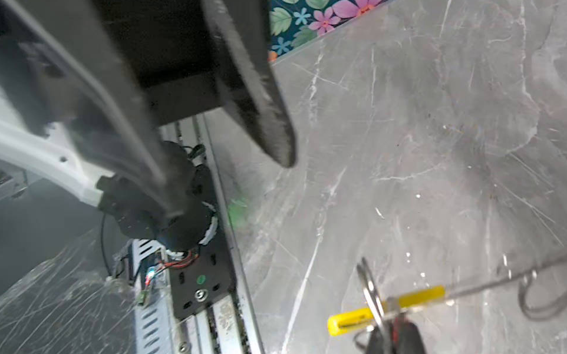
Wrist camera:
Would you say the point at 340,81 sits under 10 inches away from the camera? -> no
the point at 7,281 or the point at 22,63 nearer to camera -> the point at 22,63
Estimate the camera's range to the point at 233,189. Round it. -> 24 inches
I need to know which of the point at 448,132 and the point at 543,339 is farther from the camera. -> the point at 448,132
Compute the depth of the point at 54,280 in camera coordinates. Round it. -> 25 inches
